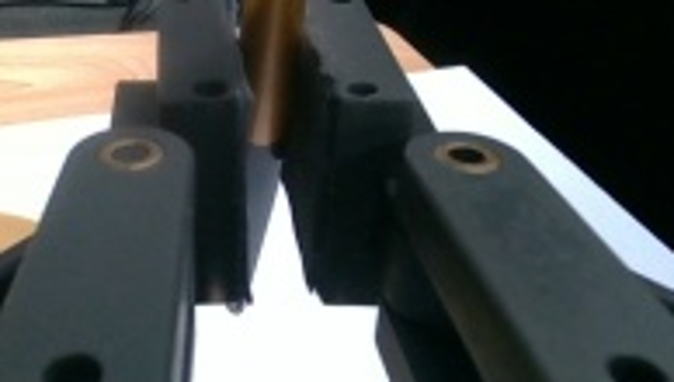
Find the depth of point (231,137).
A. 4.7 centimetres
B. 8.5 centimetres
B. 8.5 centimetres
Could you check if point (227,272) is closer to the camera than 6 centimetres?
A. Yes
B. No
B. No
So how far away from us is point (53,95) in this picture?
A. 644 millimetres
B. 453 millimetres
B. 453 millimetres
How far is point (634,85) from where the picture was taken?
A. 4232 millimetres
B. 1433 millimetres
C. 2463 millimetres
B. 1433 millimetres
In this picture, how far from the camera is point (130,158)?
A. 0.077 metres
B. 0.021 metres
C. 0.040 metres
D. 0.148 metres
A. 0.077 metres
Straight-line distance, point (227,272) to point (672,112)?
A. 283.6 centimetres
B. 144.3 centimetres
B. 144.3 centimetres
